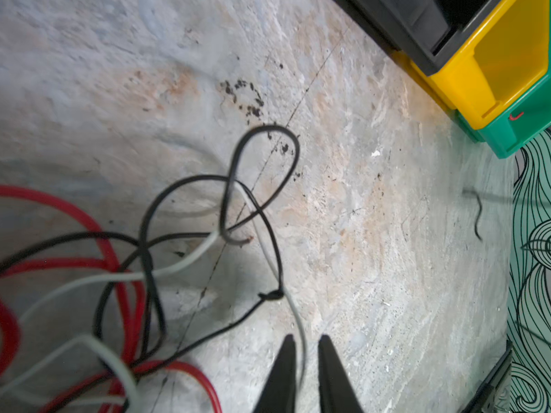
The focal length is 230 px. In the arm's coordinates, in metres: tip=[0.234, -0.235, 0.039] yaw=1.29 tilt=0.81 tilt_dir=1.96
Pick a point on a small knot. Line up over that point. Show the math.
Small knot: at (275, 294)
Spot straight below the gripper: (262, 318)
Error right in the picture: about 0.008 m
Error up in the picture: about 0.009 m
Picture right, in the arm's axes = (cos(yaw), sin(yaw)) = (cos(1.29), sin(1.29)) = (0.277, 0.961)
Picture up, in the arm's axes = (-sin(yaw), cos(yaw)) = (-0.961, 0.277)
Move = error right * picture right + error up * picture up = 0.008 * (0.277, 0.961) + 0.009 * (-0.961, 0.277) = (-0.006, 0.010) m
Target = tip + move = (0.234, -0.235) + (-0.006, 0.010) = (0.228, -0.225) m
Distance to move = sqrt((-0.006)^2 + 0.010^2) = 0.012 m
Already lined up (within 0.02 m)? 0.012 < 0.02, so yes
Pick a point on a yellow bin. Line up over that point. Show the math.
Yellow bin: at (484, 91)
Spot straight below the gripper: (262, 318)
Error right in the picture: about 0.204 m
Error up in the picture: about 0.155 m
Picture right, in the arm's axes = (cos(yaw), sin(yaw)) = (cos(1.29), sin(1.29)) = (0.277, 0.961)
Picture up, in the arm's axes = (-sin(yaw), cos(yaw)) = (-0.961, 0.277)
Move = error right * picture right + error up * picture up = 0.204 * (0.277, 0.961) + 0.155 * (-0.961, 0.277) = (-0.092, 0.239) m
Target = tip + move = (0.234, -0.235) + (-0.092, 0.239) = (0.142, 0.004) m
Distance to move = sqrt((-0.092)^2 + 0.239^2) = 0.256 m
Already lined up (within 0.02 m)? 0.256 >= 0.02, so no
